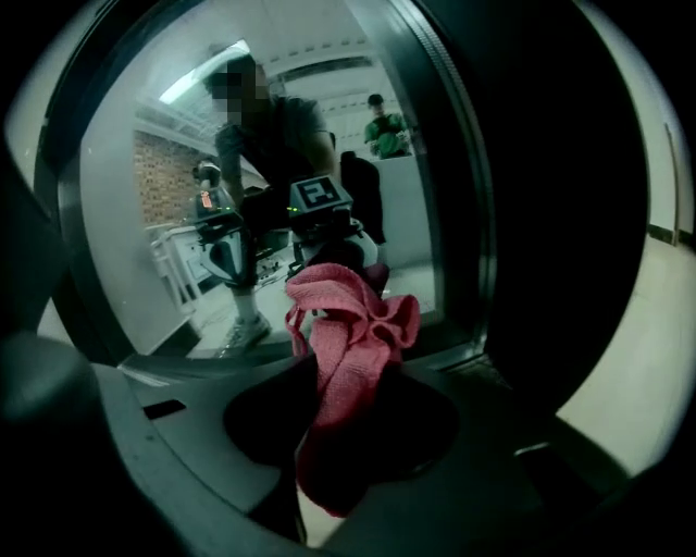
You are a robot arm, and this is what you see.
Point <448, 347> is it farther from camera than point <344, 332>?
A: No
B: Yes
B
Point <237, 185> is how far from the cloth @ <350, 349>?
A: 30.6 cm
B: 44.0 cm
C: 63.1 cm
C
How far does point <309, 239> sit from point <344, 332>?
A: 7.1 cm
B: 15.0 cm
B
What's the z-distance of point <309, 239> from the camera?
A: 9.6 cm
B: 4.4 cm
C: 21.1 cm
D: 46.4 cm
C
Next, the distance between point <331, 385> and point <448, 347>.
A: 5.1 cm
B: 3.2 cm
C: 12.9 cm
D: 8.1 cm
C
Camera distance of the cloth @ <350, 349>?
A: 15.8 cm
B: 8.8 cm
B
